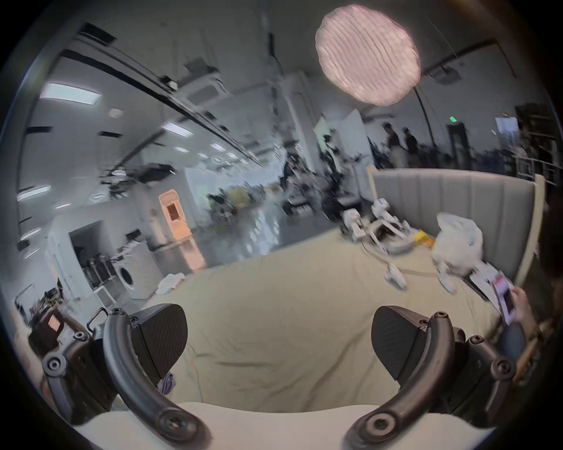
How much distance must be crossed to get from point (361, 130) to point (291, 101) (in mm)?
4441

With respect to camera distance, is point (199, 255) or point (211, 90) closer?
point (211, 90)

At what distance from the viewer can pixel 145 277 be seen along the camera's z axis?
2.036 metres

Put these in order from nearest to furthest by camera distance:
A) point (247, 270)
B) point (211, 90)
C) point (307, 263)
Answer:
point (307, 263), point (247, 270), point (211, 90)

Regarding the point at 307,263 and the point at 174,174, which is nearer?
the point at 307,263

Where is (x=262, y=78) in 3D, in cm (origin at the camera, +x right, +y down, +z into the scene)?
(-70.7, -535.4, 450.4)

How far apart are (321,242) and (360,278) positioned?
49.0cm

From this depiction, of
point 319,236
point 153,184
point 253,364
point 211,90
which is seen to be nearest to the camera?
point 253,364

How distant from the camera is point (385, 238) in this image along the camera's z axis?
0.792 metres

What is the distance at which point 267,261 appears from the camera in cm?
109.1

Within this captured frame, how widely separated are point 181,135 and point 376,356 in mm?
5808

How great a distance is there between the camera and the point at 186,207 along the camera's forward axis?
6.561m

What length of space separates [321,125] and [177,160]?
645.4 cm

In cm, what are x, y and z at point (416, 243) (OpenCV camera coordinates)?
(68.1, 9.5, 66.0)

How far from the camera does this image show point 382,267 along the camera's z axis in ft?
2.088

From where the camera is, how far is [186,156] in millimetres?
6408

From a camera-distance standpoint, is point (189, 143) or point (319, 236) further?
point (189, 143)

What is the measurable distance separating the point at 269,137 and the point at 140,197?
646.3 centimetres

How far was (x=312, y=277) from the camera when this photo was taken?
76.8cm

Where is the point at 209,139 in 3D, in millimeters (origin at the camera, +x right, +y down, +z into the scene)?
(-3273, -3883, 6433)

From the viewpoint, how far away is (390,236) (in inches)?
29.67

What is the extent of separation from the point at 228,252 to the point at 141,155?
6.625 metres

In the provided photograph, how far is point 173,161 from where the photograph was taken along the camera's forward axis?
6230 mm
